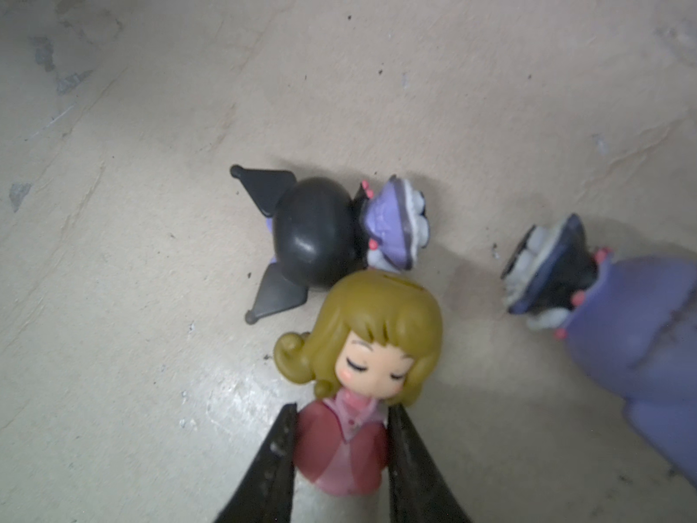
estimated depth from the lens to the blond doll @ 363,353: 3 inches.
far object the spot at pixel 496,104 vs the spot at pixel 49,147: The spot at pixel 49,147.
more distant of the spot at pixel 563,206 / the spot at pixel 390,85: The spot at pixel 390,85.
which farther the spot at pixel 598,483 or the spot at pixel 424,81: The spot at pixel 424,81.
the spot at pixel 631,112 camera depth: 4 inches.
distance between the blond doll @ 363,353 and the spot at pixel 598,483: 3 inches.
